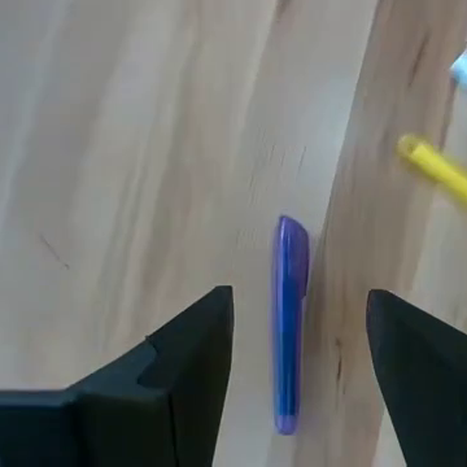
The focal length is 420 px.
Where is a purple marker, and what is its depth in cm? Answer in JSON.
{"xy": [292, 311], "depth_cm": 16.9}
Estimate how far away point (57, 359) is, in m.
0.174
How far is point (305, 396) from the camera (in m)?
0.176
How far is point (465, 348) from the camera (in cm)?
7.4
